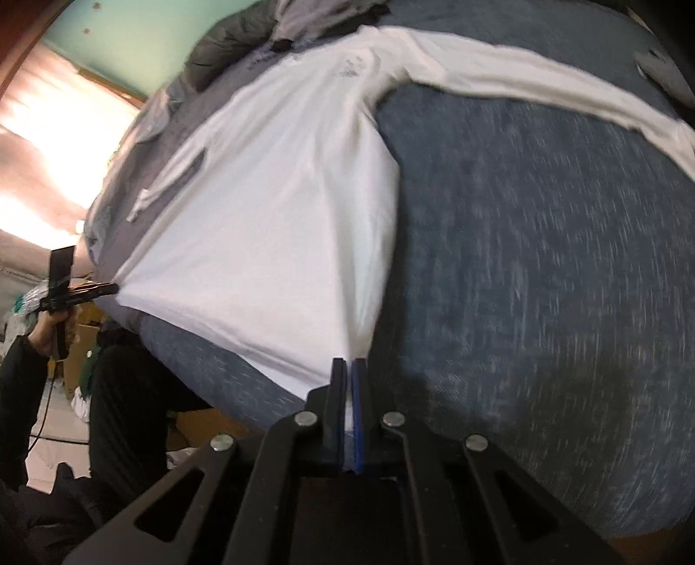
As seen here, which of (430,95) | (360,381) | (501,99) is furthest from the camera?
(430,95)

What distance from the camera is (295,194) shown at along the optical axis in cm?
25.7

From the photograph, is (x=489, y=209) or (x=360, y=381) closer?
(x=360, y=381)

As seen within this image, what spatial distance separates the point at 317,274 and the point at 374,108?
0.220 m

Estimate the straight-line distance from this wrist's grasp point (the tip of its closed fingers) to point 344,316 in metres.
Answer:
0.053

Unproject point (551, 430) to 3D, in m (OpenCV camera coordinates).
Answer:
(0.117, 0.077, 0.107)

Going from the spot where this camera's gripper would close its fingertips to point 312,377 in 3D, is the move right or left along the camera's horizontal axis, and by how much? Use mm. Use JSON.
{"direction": "left", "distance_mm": 26}

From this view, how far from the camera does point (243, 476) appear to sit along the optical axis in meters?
0.062

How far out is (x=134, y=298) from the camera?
0.359 m

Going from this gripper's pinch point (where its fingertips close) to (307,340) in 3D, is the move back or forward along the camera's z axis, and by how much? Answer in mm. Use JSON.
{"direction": "forward", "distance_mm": 56}

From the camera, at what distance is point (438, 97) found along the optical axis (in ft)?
0.738

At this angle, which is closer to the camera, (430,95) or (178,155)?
(430,95)

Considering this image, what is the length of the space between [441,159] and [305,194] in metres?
0.134

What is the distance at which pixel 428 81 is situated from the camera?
0.738ft

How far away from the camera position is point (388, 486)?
0.457 feet

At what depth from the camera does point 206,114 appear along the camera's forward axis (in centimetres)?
58.7

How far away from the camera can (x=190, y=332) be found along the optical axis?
0.282m

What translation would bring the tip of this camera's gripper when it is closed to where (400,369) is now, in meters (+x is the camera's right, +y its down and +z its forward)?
(0.032, 0.009, 0.035)

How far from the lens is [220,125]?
0.450 meters

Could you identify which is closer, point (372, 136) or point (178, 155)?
point (372, 136)

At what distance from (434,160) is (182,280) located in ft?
1.063

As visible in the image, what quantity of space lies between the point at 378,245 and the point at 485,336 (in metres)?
0.095

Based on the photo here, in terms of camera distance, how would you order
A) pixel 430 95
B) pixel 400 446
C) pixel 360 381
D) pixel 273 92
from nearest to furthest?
pixel 400 446 < pixel 360 381 < pixel 430 95 < pixel 273 92

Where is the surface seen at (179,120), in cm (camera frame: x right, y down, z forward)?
(-73.3, -77.0, 78.5)

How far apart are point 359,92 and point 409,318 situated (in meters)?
0.290

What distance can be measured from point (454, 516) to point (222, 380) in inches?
9.73

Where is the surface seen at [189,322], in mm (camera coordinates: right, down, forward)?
(-187, 28, 273)
